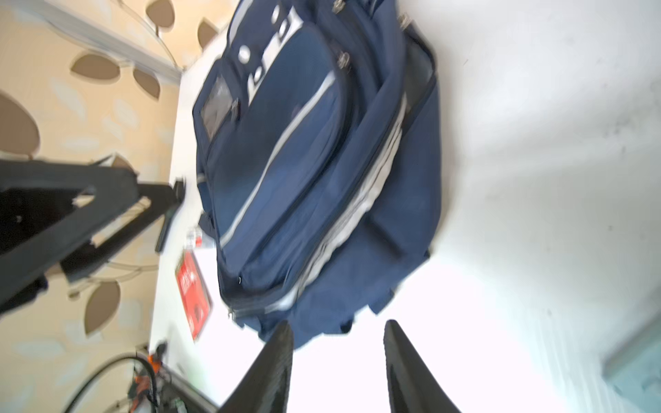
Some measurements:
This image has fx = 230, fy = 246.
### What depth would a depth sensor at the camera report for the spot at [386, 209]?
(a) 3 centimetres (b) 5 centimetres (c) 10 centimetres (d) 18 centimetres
(d) 18 centimetres

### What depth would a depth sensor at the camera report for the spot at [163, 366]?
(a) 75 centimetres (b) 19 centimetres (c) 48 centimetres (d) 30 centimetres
(c) 48 centimetres

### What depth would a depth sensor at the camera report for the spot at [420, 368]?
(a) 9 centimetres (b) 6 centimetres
(b) 6 centimetres

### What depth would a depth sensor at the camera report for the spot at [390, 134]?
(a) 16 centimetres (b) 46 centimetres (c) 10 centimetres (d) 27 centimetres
(a) 16 centimetres

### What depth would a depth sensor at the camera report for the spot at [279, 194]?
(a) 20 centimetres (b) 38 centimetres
(a) 20 centimetres

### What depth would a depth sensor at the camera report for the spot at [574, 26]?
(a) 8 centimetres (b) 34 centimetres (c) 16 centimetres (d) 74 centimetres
(c) 16 centimetres

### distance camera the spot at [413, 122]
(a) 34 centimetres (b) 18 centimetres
(b) 18 centimetres

